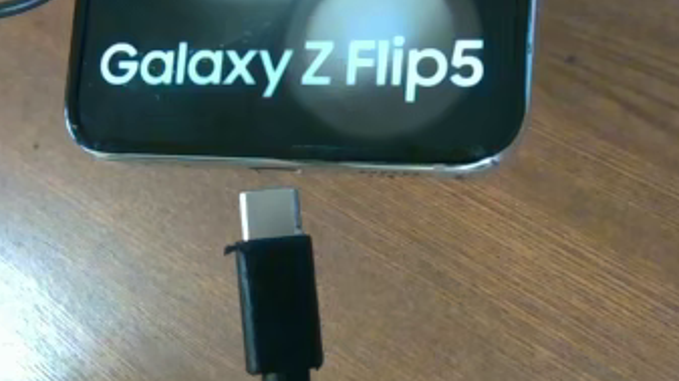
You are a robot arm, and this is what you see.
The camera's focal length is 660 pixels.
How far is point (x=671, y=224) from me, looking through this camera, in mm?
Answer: Somewhere near 301 mm.
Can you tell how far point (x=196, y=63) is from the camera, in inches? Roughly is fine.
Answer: Approximately 4 in.
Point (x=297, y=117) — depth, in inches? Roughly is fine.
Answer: Roughly 4 in.
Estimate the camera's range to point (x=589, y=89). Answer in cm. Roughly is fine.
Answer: Estimated at 33 cm.
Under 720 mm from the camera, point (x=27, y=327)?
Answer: Yes.
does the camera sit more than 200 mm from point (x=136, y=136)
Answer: No.
